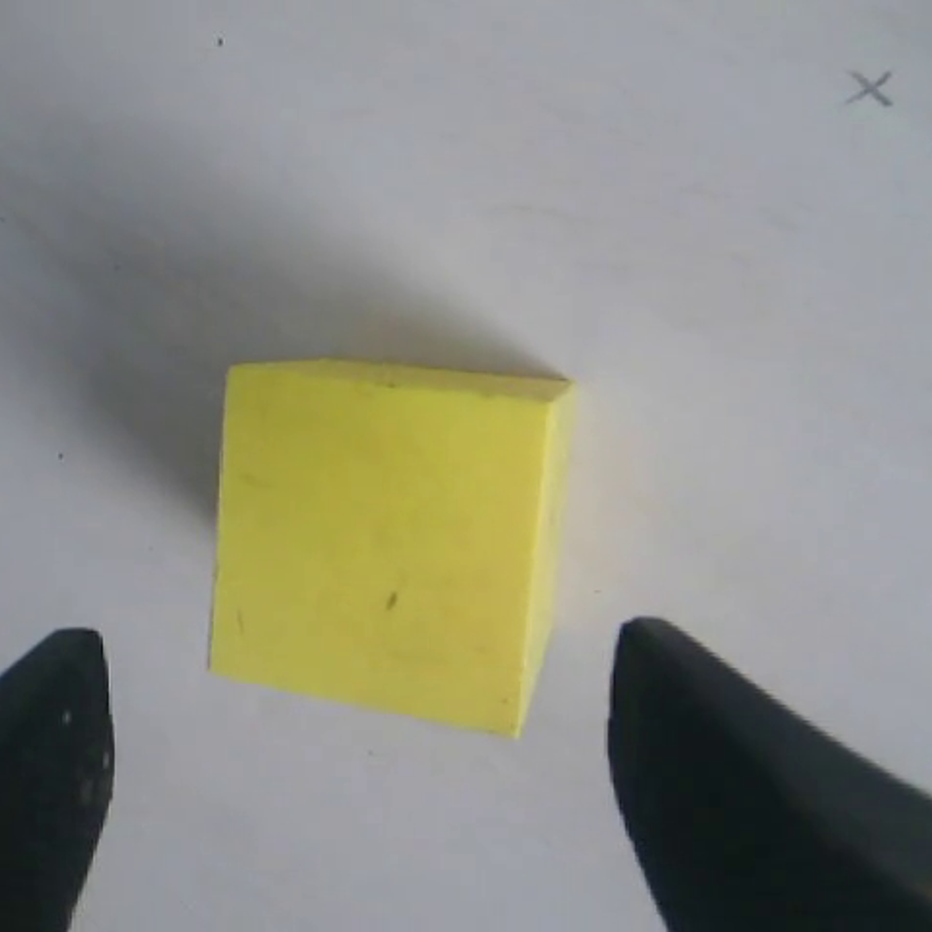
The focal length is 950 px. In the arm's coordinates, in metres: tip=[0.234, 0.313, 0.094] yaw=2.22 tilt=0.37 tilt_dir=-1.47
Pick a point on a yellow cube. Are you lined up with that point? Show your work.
Yellow cube: pixel (393, 503)
Spot straight below the gripper: (442, 574)
Offset right in the image: about -0.009 m
Offset up in the image: about 0.011 m
Image right, in the arm's axes = (cos(yaw), sin(yaw)) = (cos(2.22), sin(2.22)) = (-0.605, 0.797)
Image up, in the arm's axes = (-sin(yaw), cos(yaw)) = (-0.797, -0.605)
Move = offset right * image right + offset up * image up = -0.009 * (-0.605, 0.797) + 0.011 * (-0.797, -0.605) = (-0.003, -0.014) m
Target = tip + move = (0.234, 0.313) + (-0.003, -0.014) = (0.231, 0.299) m
Length of the move = sqrt((-0.003)^2 + (-0.014)^2) = 0.014 m
Lined up (within 0.02 m)? 0.014 < 0.02, so yes
